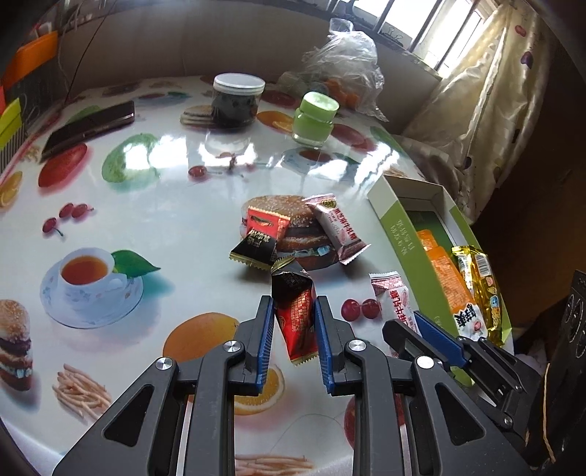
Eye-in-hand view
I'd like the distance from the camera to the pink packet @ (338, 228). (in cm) 19.2 centimetres
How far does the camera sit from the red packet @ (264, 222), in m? 0.181 metres
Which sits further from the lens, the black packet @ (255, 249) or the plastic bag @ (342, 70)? the plastic bag
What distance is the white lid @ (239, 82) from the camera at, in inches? 9.1 inches
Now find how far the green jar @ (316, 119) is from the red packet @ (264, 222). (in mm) 168 millimetres
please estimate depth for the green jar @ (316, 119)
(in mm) 253 millimetres
